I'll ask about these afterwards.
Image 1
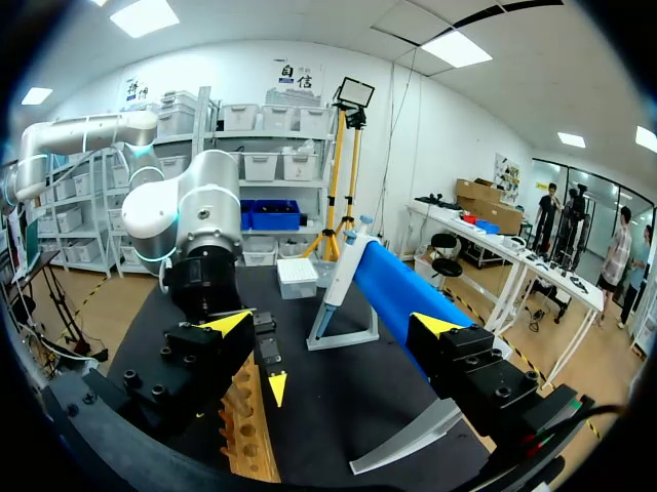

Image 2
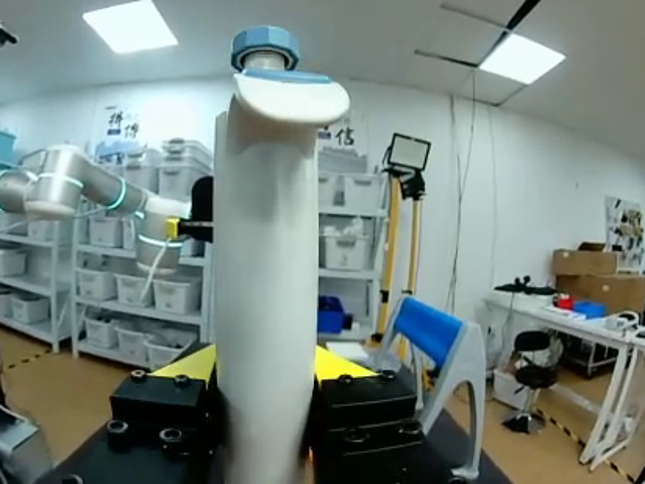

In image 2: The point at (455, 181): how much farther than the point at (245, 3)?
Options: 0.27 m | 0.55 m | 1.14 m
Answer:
1.14 m
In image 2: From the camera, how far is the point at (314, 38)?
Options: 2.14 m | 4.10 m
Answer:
2.14 m
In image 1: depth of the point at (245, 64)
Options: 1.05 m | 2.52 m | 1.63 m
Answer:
1.63 m
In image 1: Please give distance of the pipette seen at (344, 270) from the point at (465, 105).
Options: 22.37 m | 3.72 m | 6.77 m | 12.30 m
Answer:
3.72 m
